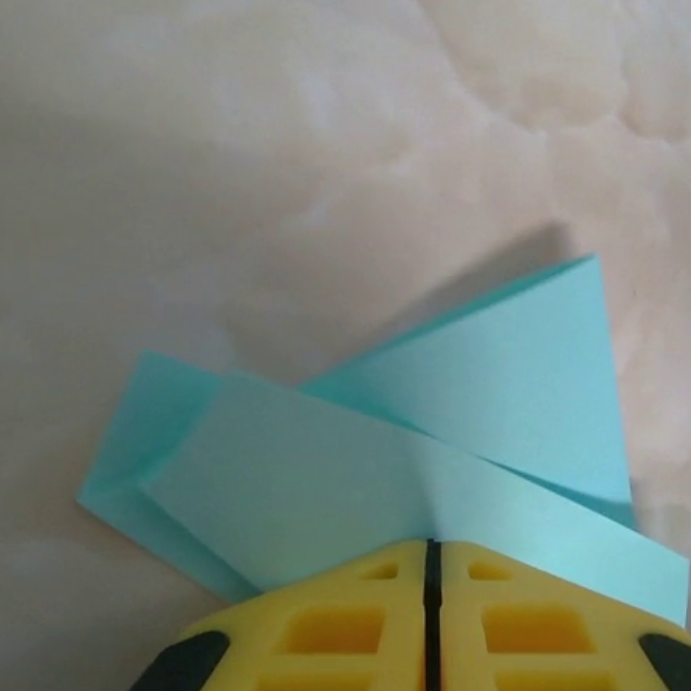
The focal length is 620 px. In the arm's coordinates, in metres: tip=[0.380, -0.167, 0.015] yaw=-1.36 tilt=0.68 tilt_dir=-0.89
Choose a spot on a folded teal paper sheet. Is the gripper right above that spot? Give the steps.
Folded teal paper sheet: at (454, 418)
Going straight down, the gripper lands at: (424, 562)
Error right in the picture: about 0.004 m
Error up in the picture: about 0.024 m
Picture right, in the arm's axes = (cos(yaw), sin(yaw)) = (cos(-1.36), sin(-1.36)) = (0.209, -0.978)
Picture up, in the arm's axes = (-sin(yaw), cos(yaw)) = (0.978, 0.209)
Move = error right * picture right + error up * picture up = 0.004 * (0.209, -0.978) + 0.024 * (0.978, 0.209) = (0.024, 0.001) m
New position = tip + move = (0.380, -0.167) + (0.024, 0.001) = (0.404, -0.166) m
Distance to move = sqrt(0.024^2 + 0.001^2) = 0.024 m
Lined up (within 0.02 m)? 0.024 >= 0.02, so no
